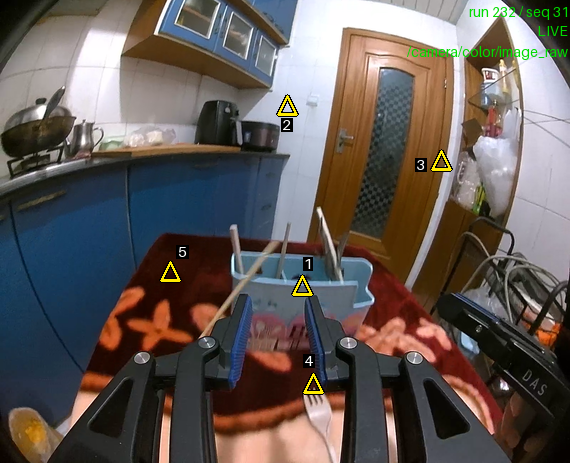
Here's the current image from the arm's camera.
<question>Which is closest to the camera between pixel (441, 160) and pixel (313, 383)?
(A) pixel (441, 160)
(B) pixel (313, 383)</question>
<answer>(B)</answer>
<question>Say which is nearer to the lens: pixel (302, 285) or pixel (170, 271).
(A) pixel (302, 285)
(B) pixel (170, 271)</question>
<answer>(A)</answer>
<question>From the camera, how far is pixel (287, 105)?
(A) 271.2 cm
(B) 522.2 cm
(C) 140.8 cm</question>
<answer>(C)</answer>
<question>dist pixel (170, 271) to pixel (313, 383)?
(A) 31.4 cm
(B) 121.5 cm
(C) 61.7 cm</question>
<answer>(A)</answer>
